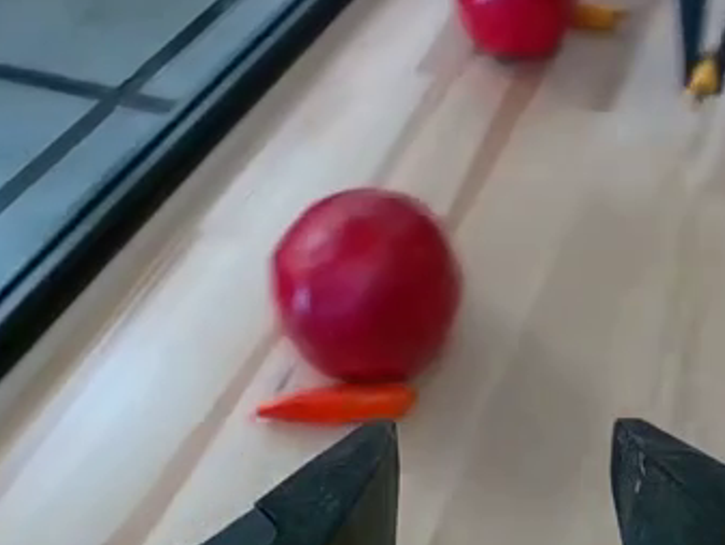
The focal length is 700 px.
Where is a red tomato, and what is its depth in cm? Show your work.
Position in the image: (366, 270)
Endpoints: (366, 188), (366, 380)
Span in pixels = 380 - 188 = 192 px
True span ≈ 6.5 cm
Depth = focal length × true span / span in pixels = 700 × 6.5 / 192 = 23.7 cm
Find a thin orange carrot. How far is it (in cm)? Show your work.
Position in the image: (343, 403)
Endpoints: (261, 403), (411, 403)
Span in pixels = 411 - 261 = 150 px
True span ≈ 5.5 cm
Depth = focal length × true span / span in pixels = 700 × 5.5 / 150 = 25.7 cm
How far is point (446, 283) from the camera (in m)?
0.241
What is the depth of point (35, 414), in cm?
26.2
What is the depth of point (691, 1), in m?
0.279
